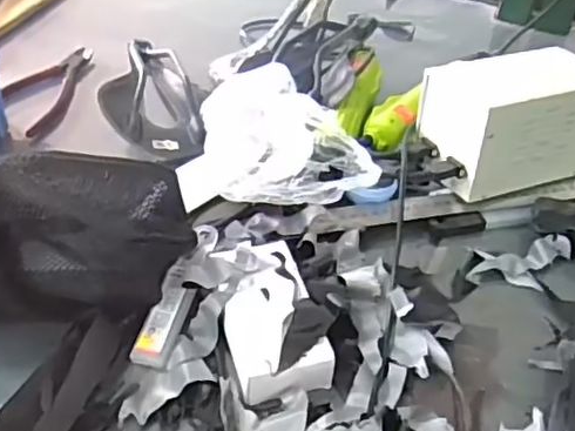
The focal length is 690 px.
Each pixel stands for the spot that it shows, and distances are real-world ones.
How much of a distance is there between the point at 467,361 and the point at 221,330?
0.603ft

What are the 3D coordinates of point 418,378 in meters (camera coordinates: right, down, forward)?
(0.093, 0.116, 0.490)

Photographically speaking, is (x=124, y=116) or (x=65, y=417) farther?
(x=124, y=116)

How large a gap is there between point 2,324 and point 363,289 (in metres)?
0.28

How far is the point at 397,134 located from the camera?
2.148 feet

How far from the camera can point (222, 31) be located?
100.1cm

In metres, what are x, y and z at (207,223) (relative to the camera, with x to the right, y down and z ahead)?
(-0.067, 0.007, 0.569)

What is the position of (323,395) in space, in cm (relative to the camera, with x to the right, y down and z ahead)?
(2.5, 12.6, 48.2)

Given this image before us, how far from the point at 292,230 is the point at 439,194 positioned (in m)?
0.15

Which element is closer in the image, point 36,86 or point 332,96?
point 332,96

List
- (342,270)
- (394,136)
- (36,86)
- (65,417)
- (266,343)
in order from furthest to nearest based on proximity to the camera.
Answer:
(36,86) > (394,136) > (342,270) > (266,343) > (65,417)

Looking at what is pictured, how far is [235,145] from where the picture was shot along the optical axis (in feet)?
1.97

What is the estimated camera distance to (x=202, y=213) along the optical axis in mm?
580

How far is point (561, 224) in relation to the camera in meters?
0.61

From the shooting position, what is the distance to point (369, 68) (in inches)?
28.82

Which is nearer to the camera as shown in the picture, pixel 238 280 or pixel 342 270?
pixel 238 280

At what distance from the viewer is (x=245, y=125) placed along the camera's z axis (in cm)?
60.2

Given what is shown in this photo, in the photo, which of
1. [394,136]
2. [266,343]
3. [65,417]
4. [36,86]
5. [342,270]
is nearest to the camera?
[65,417]

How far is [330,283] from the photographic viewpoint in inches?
21.68

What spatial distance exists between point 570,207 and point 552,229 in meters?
0.03

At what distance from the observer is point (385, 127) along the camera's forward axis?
2.152 ft

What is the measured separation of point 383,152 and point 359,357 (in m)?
0.23

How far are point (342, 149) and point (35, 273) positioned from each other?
268 millimetres
